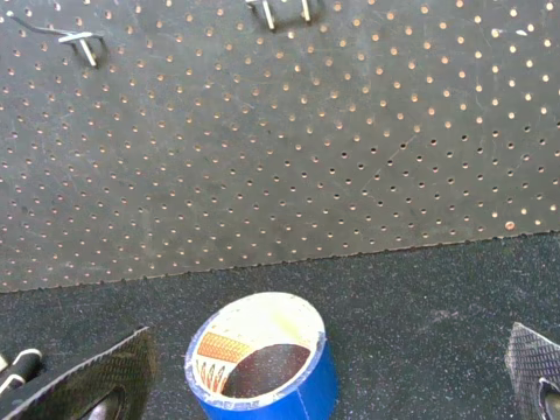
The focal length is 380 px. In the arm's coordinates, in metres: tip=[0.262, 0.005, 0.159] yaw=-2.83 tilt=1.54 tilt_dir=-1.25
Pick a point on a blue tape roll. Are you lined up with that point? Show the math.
Blue tape roll: pixel (263, 364)
Where the gripper would land if lowered straight down: below the image
Offset right in the image ≈ -0.079 m
Offset up in the image ≈ 0.115 m
Image right, in the arm's axes = (cos(yaw), sin(yaw)) = (cos(-2.83), sin(-2.83)) = (-0.952, -0.307)
Image up, in the arm's axes = (-sin(yaw), cos(yaw)) = (0.307, -0.952)
Move = offset right * image right + offset up * image up = -0.079 * (-0.952, -0.307) + 0.115 * (0.307, -0.952) = (0.111, -0.085) m
Target = tip + move = (0.262, 0.005) + (0.111, -0.085) = (0.373, -0.080) m
Distance to move = sqrt(0.111^2 + (-0.085)^2) = 0.140 m
Lined up (within 0.02 m)? 0.140 >= 0.02, so no
